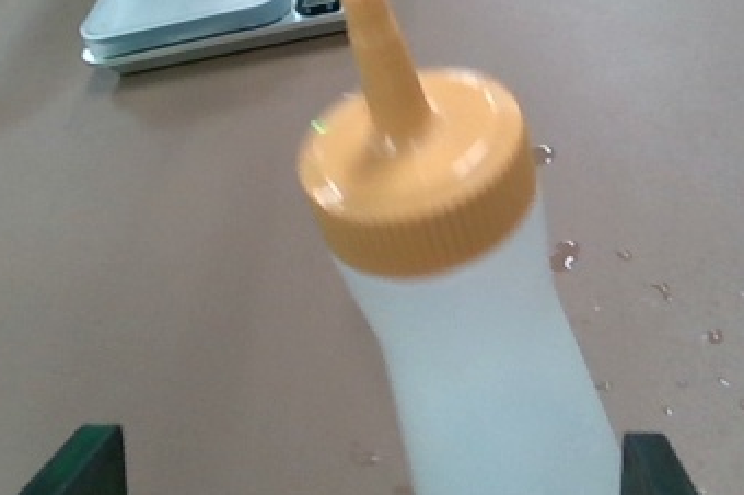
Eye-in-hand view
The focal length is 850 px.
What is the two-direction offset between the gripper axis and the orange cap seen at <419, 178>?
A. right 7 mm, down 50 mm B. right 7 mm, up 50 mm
B
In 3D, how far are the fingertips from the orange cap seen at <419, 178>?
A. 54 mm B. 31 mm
A
